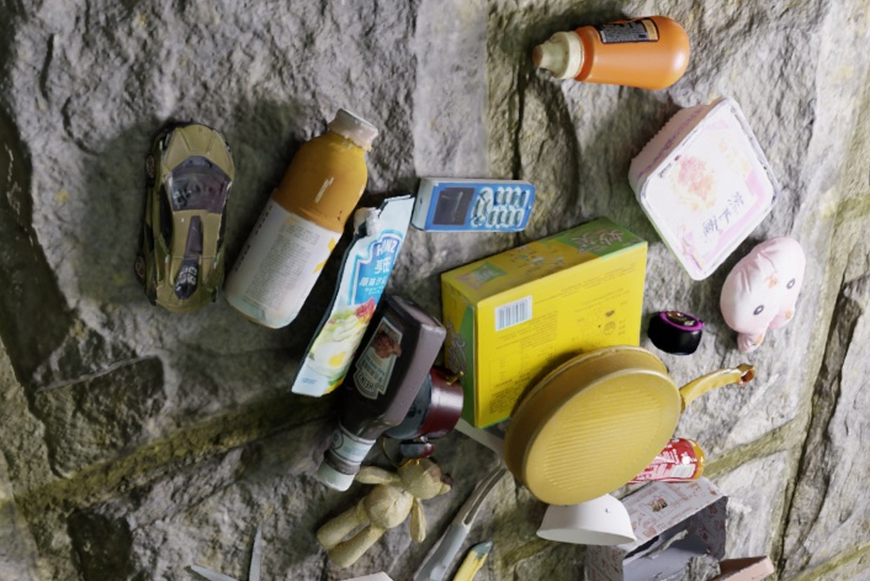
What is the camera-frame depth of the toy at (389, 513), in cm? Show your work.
Edge pixels: (316, 534), (450, 488)
Real size across the line of sight ≈ 15.0 cm
Size in pixels = sqrt((450 - 316)^2 + (534 - 488)^2) = 142 px
Focal length ≈ 1130 px
Depth = focal length * real size / size in pixels = 1130 * 15.0 / 142 = 119.4 cm
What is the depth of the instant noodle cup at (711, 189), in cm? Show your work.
Edge pixels: (667, 122), (743, 240)
Real size across the line of sight ≈ 14.6 cm
Size in pixels = sqrt((743 - 667)^2 + (240 - 122)^2) = 140 px
Depth = focal length * real size / size in pixels = 1130 * 14.6 / 140 = 117.8 cm
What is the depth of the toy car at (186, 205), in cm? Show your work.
Edge pixels: (194, 123), (176, 311)
Real size across the line of sight ≈ 15.3 cm
Size in pixels = sqrt((194 - 176)^2 + (311 - 123)^2) = 189 px
Depth = focal length * real size / size in pixels = 1130 * 15.3 / 189 = 91.5 cm
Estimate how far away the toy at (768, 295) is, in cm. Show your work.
Edge pixels: (759, 243), (759, 346)
Real size across the line of sight ≈ 12.1 cm
Size in pixels = 346 - 243 = 103 px
Depth = focal length * real size / size in pixels = 1130 * 12.1 / 103 = 132.7 cm
